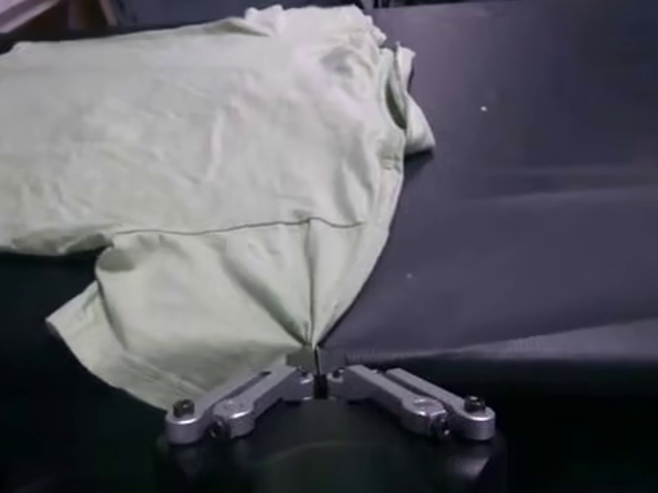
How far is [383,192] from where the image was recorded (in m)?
0.318

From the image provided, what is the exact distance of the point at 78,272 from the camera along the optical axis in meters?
0.282

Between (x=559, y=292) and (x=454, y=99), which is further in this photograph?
(x=454, y=99)

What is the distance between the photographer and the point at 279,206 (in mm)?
304

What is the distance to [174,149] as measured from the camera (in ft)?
1.199

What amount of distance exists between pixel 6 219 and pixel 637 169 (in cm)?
47.0

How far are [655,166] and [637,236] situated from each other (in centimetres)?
8.7

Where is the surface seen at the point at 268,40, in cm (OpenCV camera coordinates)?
(-7.5, -25.2, 53.8)

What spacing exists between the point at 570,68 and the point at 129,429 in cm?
50.6

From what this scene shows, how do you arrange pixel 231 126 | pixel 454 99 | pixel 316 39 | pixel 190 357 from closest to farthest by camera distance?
pixel 190 357
pixel 231 126
pixel 454 99
pixel 316 39

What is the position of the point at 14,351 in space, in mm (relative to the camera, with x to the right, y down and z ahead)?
(-184, 61, 241)

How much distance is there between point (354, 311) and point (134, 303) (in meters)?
0.127

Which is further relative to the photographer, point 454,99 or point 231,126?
point 454,99

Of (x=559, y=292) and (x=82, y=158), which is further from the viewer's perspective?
(x=82, y=158)

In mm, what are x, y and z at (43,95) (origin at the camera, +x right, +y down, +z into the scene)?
(-315, -167, 463)

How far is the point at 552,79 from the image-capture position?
45.1cm

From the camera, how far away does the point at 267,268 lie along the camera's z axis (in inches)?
10.30

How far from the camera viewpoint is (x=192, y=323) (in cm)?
23.8

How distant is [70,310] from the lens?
245 millimetres

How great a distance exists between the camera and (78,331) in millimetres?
237

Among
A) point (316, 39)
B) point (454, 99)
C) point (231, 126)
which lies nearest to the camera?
point (231, 126)

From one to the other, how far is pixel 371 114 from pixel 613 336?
0.239 m

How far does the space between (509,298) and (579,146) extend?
7.11 inches
